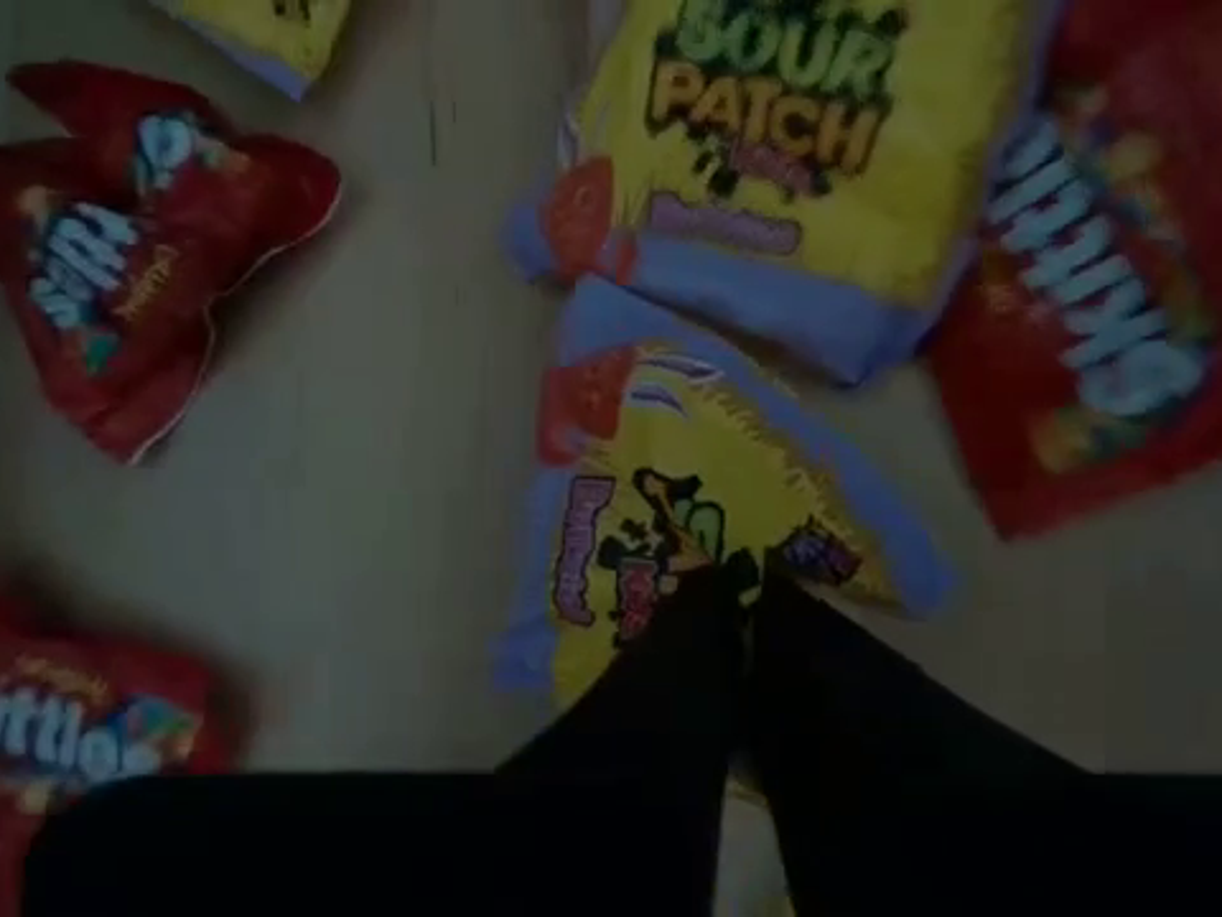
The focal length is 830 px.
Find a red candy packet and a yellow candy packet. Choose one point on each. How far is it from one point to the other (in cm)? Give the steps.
Red candy packet: pixel (1202, 306), depth: about 11.6 cm
Yellow candy packet: pixel (795, 123), depth: about 13.1 cm
Difference in the image plane: about 6.4 cm
Depth difference = 13.1 - 11.6 = 1.5 cm
Total distance = sqrt(difference in the image plane^2 + depth difference^2) = sqrt(6.4^2 + 1.5^2) = 6.6 cm
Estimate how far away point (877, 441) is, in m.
0.142
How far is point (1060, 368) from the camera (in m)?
0.126
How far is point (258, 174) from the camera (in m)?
0.157
